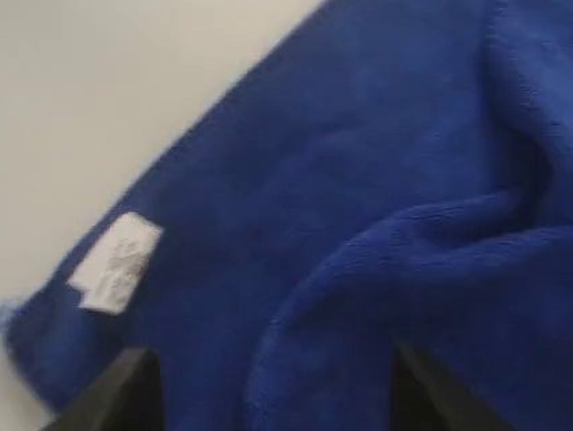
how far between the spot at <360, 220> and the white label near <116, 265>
Just about 0.082 m.
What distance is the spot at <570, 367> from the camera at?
0.227 m or so.
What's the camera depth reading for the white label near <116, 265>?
It's roughly 0.201 m from the lens.
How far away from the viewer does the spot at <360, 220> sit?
Around 0.226 m.
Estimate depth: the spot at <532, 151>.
I'd estimate 0.243 m.
